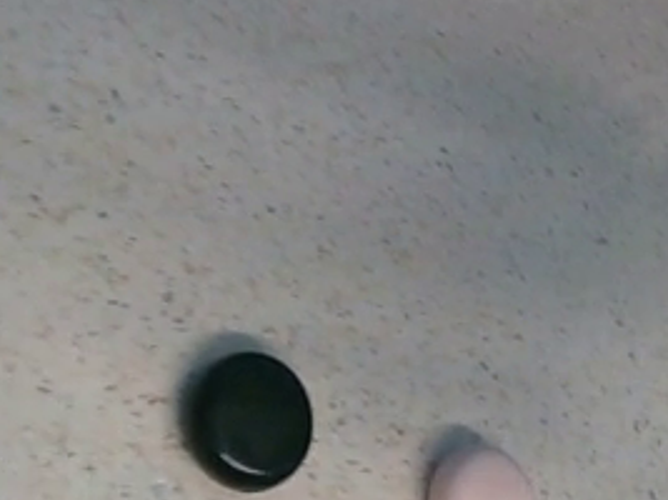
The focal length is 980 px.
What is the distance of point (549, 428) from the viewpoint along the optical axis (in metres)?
0.457

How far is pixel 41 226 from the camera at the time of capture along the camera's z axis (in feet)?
1.149

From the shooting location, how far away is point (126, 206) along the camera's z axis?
372mm

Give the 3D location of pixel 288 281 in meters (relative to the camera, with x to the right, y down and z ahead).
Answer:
(-0.018, 0.012, 0.403)

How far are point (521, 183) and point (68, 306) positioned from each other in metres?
0.251

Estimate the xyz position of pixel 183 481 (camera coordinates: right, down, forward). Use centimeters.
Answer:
(-5.3, 8.0, 35.2)

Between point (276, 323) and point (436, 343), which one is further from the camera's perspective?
point (436, 343)

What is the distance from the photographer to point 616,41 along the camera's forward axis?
1.953 feet

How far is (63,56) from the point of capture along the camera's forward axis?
0.376 m

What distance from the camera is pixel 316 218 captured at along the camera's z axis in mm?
421

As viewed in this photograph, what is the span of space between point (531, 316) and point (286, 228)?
0.138m

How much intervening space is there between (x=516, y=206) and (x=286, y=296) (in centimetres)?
15.2

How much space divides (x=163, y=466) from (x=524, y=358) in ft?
0.617

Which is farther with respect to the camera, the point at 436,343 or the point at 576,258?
the point at 576,258

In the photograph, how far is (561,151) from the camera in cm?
52.8

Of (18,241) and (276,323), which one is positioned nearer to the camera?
(18,241)

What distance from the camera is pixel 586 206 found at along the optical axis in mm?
525

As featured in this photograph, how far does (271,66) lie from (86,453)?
0.188 metres

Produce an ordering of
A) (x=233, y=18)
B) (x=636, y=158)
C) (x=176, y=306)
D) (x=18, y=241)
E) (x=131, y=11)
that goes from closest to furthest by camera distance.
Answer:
(x=18, y=241) → (x=176, y=306) → (x=131, y=11) → (x=233, y=18) → (x=636, y=158)

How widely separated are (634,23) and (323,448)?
37.2cm

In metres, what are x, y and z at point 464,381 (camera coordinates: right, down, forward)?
(0.057, 0.057, 0.438)

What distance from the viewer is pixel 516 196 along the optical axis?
49.7cm

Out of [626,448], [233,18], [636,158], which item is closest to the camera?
[233,18]
